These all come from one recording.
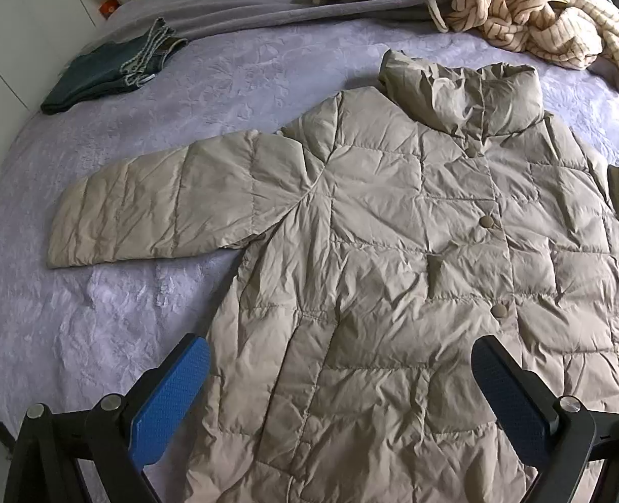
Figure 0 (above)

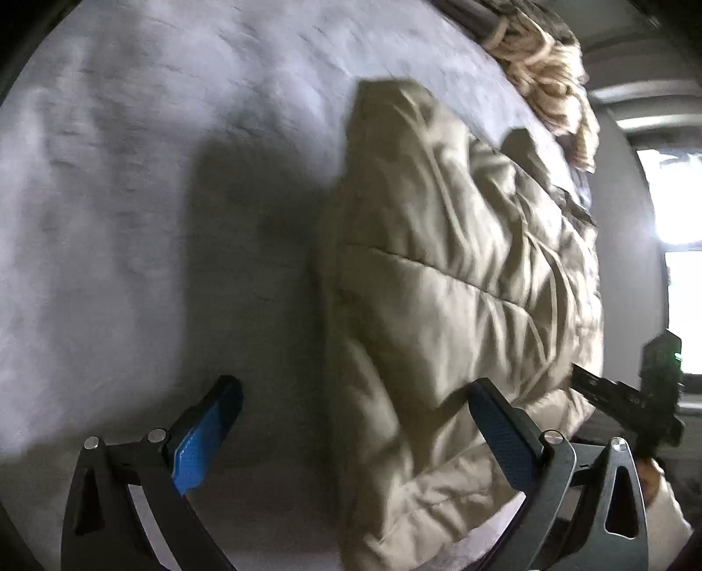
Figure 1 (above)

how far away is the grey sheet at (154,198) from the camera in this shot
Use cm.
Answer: Approximately 8 centimeters.
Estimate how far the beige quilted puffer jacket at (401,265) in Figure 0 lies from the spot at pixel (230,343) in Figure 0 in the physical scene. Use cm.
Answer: Approximately 17 centimeters.
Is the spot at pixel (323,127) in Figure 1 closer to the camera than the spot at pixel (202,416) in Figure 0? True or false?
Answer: True.
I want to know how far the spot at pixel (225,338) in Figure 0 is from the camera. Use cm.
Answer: Approximately 27 centimeters.
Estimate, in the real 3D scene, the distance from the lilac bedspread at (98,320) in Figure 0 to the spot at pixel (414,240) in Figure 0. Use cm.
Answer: Approximately 38 centimeters.
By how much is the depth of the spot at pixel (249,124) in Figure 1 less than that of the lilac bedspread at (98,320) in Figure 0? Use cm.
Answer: 22 centimeters.
